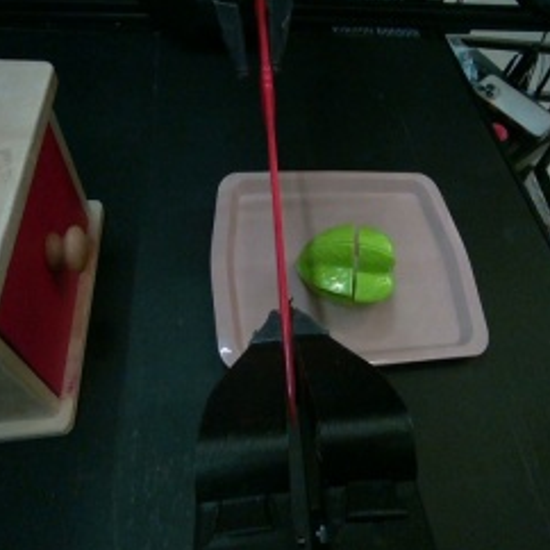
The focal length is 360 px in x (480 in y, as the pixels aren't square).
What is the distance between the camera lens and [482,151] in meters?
0.406

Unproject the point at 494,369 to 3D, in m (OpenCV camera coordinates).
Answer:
(0.180, 0.058, 0.289)

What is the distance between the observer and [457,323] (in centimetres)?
30.1

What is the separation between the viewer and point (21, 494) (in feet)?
0.731

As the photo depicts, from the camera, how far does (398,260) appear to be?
324 mm

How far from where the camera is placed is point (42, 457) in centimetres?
23.2

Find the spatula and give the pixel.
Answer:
(269,139)

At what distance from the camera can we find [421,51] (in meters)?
0.482

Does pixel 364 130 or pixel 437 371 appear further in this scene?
pixel 364 130

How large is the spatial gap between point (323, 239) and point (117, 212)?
0.185 metres

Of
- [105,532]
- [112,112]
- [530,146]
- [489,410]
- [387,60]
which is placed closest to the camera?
[105,532]

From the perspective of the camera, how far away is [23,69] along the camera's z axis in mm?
220

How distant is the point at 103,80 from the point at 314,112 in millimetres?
237

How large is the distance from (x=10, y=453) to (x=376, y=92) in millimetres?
440

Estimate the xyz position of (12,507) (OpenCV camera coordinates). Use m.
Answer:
(-0.161, 0.108, 0.219)

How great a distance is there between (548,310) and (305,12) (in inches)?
15.27

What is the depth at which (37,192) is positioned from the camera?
217mm

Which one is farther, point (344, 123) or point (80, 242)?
point (344, 123)
